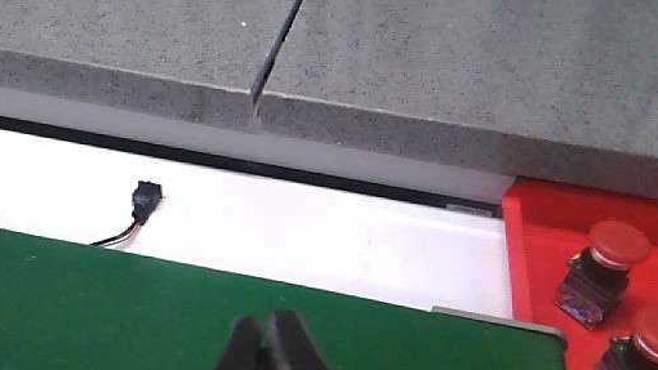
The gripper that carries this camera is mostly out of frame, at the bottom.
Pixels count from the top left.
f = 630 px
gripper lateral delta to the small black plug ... 0.10 m to the left
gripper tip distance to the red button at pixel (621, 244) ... 0.39 m
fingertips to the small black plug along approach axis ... 0.40 m
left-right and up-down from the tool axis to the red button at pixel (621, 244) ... 0.23 m to the right; 0.11 m down
